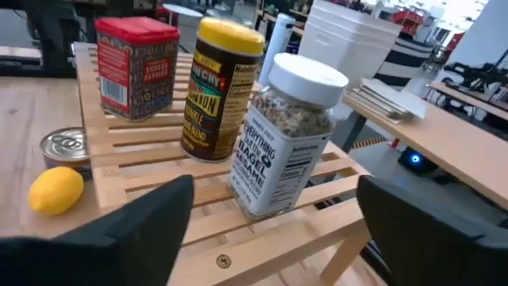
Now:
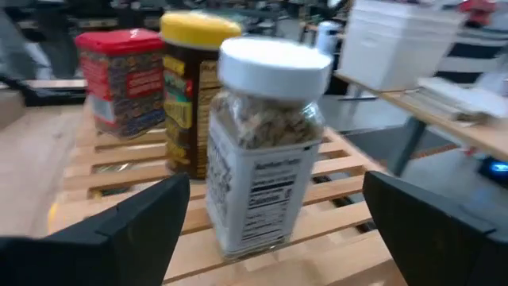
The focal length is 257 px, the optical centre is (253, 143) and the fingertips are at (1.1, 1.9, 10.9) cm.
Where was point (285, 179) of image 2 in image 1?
[306, 159]
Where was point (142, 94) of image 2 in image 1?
[153, 81]
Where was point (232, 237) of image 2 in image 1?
[262, 202]
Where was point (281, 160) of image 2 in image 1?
[307, 146]
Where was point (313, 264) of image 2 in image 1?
[310, 223]
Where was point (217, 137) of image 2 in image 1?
[260, 126]
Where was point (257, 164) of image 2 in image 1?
[294, 147]
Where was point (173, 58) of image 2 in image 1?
[211, 58]
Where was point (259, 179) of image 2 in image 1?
[293, 159]
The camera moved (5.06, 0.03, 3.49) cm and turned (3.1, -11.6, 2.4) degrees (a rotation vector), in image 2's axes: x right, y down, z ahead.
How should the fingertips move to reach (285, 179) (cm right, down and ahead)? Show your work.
Same point in image 1: (306, 159)
Lens distortion: small
With the camera's turn undone = (306, 159) rotated by (-3.1, 11.6, -2.4) degrees = (365, 171)
Disparity in x = 365 - 285 = 80 px
Pixels from centre = 365 - 253 = 112 px
Depth = (focal length * move right - pixels from centre * move ahead) / disparity = (257 * 5.06 - 112 * 3.49) / 80 = (1300.42 - 390.88) / 80 = 909.54 / 80 = 11.4 cm
Right of the camera = (x - centre x) * depth / focal length = (285 - 253) * 11.4 / 257 = 1.4 cm
Down from the camera = (y - centre y) * depth / focal length = (179 - 143) * 11.4 / 257 = 1.6 cm
From the fingertips = (right, down, depth) - fingertips = (1.4, 1.6, 11.4) - (1.1, 1.9, 10.9) = (0.3, -0.3, 0.5) cm
Between the fingers? maybe
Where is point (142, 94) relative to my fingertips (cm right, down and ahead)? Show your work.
Same point in image 1: (153, 81)
Lens distortion: small
With the camera's turn undone = (153, 81) rotated by (-3.1, 11.6, -2.4) degrees = (208, 101)
Disparity in x = 208 - 142 = 66 px
Pixels from centre = 208 - 253 = -45 px
Depth = (focal length * move right - pixels from centre * move ahead) / disparity = (257 * 5.06 - (-45) * 3.49) / 66 = (1300.42 - (-157.05)) / 66 = 1457.47 / 66 = 22.1 cm
Right of the camera = (x - centre x) * depth / focal length = (142 - 253) * 22.1 / 257 = -9.5 cm
Down from the camera = (y - centre y) * depth / focal length = (94 - 143) * 22.1 / 257 = -4.2 cm
From the fingertips = (right, down, depth) - fingertips = (-9.5, -4.2, 22.1) - (1.1, 1.9, 10.9) = (-10.6, -6.1, 11.2) cm
Between the fingers? no
